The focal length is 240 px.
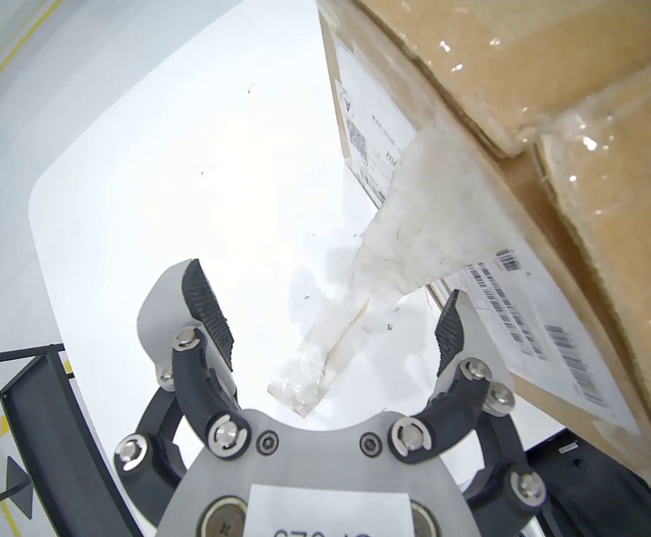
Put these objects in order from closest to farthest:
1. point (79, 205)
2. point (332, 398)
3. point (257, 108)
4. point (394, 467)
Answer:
point (394, 467) → point (332, 398) → point (257, 108) → point (79, 205)

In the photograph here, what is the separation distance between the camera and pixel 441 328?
0.108m

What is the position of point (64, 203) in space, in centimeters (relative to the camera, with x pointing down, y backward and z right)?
(-9.9, -32.2, -35.9)

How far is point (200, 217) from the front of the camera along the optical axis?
0.909ft

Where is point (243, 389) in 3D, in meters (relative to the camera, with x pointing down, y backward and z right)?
(0.120, -0.248, -0.074)

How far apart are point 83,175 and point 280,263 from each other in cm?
32.2

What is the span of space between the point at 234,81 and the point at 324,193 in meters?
0.187

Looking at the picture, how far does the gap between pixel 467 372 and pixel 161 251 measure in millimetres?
315

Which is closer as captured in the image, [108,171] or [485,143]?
[485,143]

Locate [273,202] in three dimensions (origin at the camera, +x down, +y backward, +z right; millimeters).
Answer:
(-76, -260, -46)

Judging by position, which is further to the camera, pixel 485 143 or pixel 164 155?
pixel 164 155

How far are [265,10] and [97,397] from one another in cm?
52.9

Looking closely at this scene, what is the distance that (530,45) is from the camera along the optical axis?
73 millimetres

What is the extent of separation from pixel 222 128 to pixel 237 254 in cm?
15.3

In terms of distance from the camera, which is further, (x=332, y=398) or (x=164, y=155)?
(x=164, y=155)

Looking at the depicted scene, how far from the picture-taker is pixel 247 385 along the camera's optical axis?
24.8cm

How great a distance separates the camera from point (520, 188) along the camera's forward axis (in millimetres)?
67

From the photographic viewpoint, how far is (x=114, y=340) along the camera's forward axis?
0.286 m

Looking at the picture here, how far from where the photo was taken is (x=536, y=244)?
0.070 metres

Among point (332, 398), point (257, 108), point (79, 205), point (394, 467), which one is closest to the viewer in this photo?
point (394, 467)

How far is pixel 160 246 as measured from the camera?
0.284m

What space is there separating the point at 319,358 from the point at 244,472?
0.187m

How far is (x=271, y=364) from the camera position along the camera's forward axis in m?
0.245
